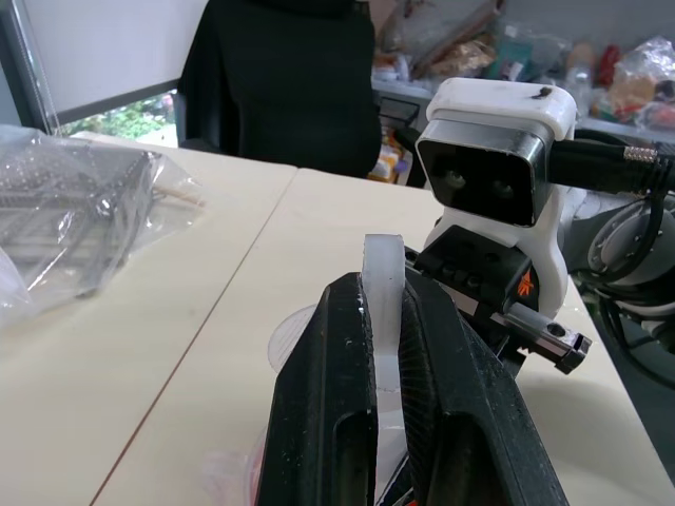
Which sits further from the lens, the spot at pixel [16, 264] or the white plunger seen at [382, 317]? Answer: the spot at pixel [16, 264]
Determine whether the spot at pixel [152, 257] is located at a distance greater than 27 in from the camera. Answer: no
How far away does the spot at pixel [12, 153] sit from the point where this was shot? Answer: around 14.9 in
